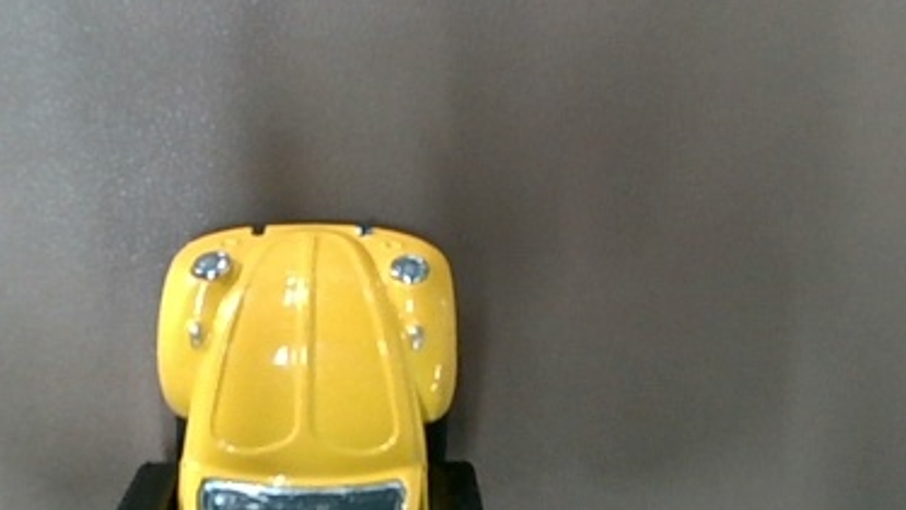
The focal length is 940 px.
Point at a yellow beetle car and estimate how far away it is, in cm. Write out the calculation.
Position in the image: (303, 334)
Edge pixels: (179, 476), (424, 476)
Size in the image = 424 − 179 = 245 px
Actual size ≈ 3.5 cm
Depth = focal length × actual size ÷ size in the image = 940 × 3.5 ÷ 245 = 13.4 cm
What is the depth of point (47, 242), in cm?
15.6
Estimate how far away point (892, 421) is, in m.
0.167
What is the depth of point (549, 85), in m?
0.157
